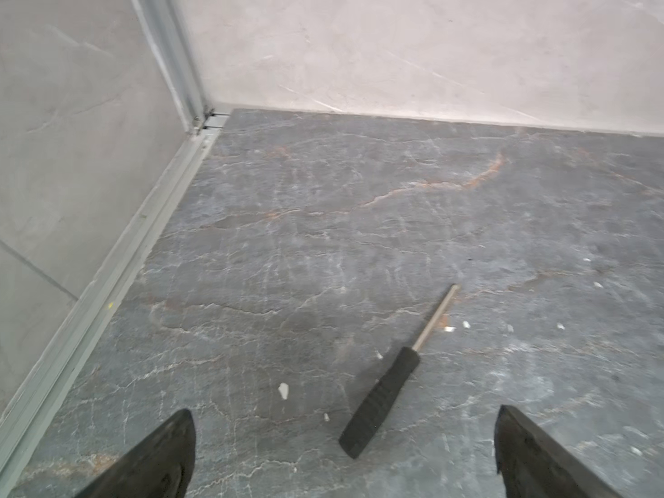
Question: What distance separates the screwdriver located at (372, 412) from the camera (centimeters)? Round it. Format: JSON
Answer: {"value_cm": 18}

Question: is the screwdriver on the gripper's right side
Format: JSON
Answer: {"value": true}

